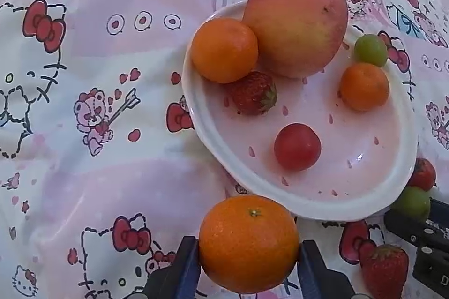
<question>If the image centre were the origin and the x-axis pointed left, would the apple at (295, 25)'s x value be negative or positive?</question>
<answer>negative</answer>
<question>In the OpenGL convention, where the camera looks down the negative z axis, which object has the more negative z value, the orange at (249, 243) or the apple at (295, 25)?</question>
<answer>the apple</answer>
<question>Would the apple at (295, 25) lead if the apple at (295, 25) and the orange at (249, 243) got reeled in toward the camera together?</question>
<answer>no</answer>
